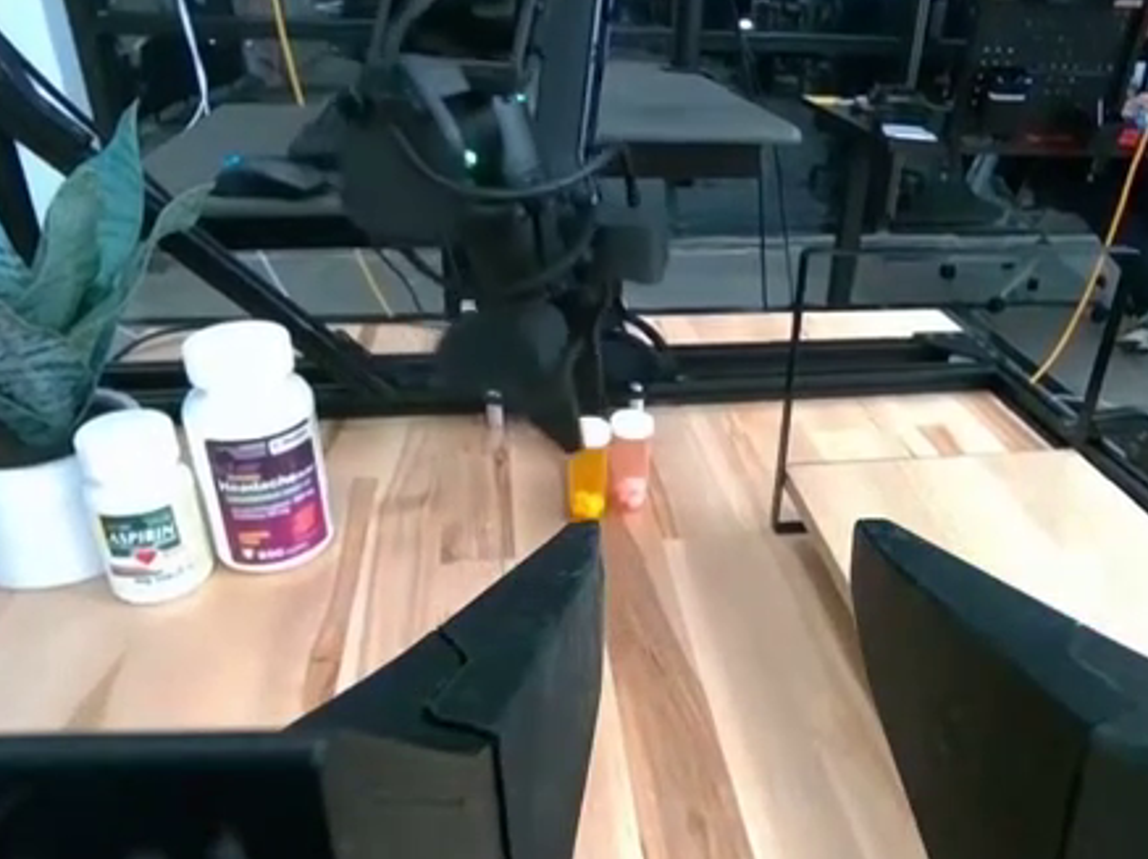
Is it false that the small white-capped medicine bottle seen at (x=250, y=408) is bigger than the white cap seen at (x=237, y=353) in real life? no
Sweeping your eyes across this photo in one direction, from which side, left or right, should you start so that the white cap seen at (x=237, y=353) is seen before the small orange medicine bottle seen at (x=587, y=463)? left
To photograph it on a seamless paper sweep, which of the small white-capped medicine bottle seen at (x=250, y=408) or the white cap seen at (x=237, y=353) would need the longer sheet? the small white-capped medicine bottle
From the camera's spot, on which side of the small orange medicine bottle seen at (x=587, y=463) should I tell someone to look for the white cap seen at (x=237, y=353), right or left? left
